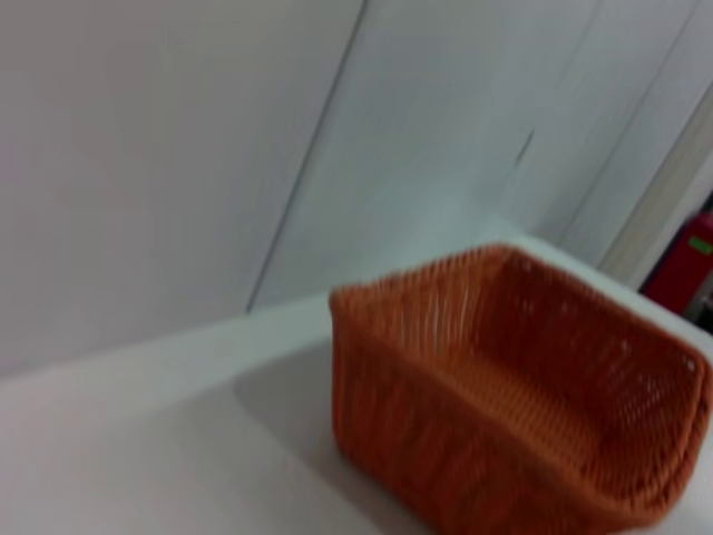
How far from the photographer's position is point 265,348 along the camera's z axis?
48.3 cm

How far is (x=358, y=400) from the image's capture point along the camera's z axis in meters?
0.377

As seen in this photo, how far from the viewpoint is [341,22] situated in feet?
1.316

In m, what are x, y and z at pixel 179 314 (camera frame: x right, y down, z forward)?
(-0.111, 0.029, 0.446)

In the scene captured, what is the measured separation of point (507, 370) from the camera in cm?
57.9

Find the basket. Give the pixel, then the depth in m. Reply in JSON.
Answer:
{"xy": [513, 390], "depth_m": 0.554}

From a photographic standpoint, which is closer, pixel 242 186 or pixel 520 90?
pixel 242 186

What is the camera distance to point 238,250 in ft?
1.495

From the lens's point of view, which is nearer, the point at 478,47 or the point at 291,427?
the point at 291,427

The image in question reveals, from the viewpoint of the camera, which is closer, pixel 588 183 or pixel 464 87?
pixel 464 87

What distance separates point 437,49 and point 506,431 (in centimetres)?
29.3

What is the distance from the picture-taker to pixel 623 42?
0.757m

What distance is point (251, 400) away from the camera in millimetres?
425

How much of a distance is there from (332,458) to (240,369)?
0.089 m

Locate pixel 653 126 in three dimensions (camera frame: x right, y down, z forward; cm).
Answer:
(46.5, -22.0, 104.8)

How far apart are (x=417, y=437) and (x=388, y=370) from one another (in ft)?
0.127

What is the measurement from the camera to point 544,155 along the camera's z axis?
778 mm

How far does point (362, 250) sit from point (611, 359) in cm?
22.0
